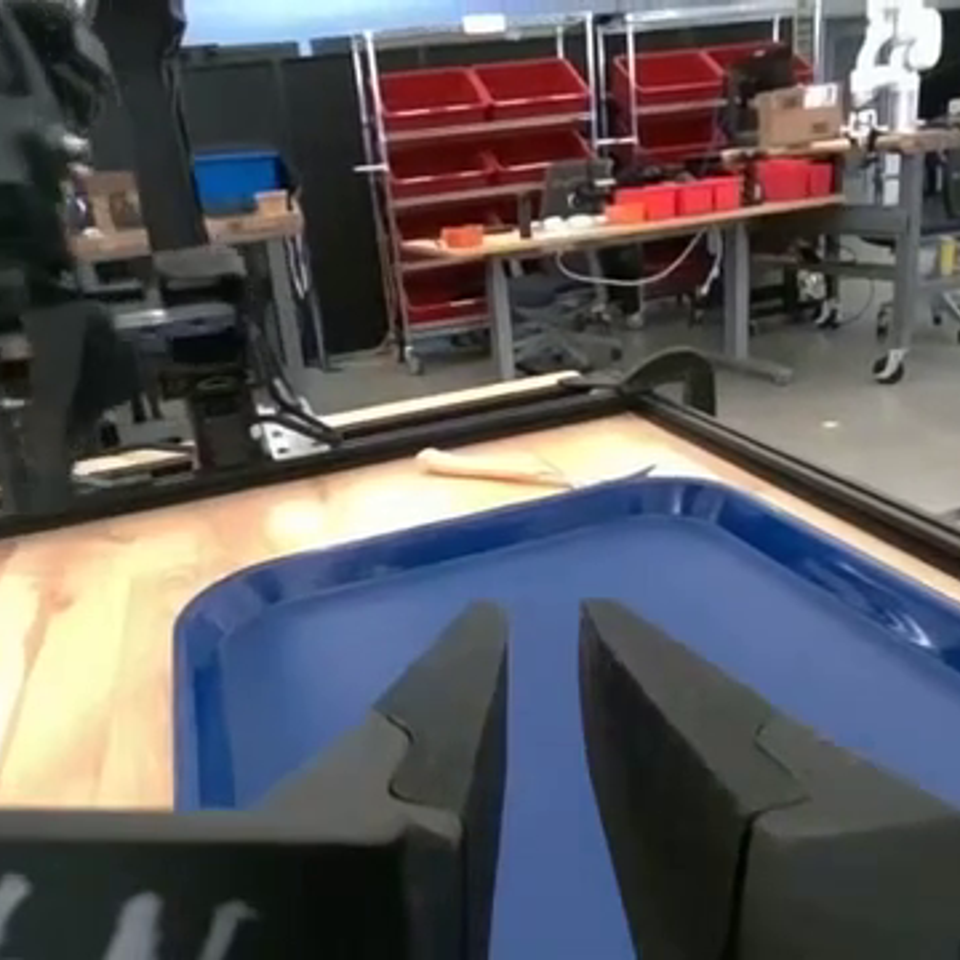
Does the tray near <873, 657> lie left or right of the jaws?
right
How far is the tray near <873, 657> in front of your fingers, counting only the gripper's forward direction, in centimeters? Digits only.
24.0
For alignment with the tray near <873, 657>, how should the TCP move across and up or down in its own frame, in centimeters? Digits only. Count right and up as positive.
18.0, -15.6
